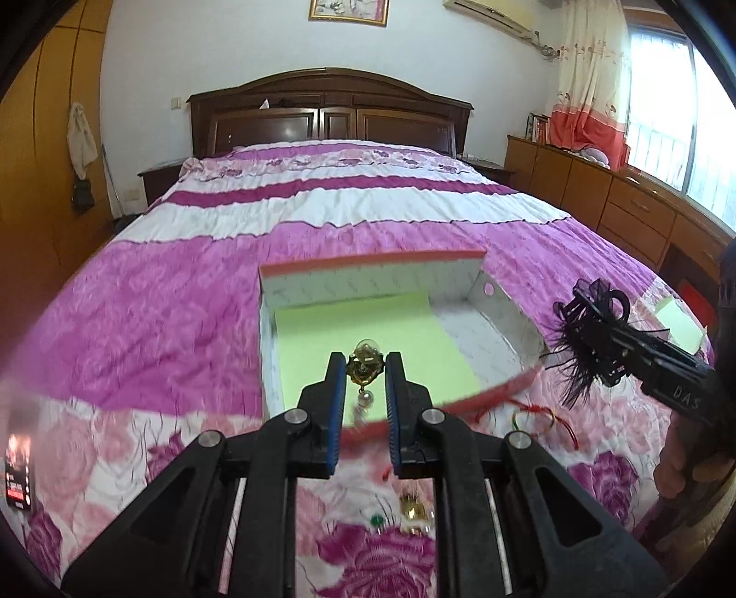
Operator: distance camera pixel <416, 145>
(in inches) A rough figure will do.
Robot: About 70 inches
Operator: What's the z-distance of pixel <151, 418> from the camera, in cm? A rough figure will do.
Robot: About 20 centimetres
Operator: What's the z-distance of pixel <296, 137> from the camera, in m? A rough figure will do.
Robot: About 1.61 metres
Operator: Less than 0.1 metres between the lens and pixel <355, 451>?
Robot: Nope
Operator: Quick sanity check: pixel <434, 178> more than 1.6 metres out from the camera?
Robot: Nope
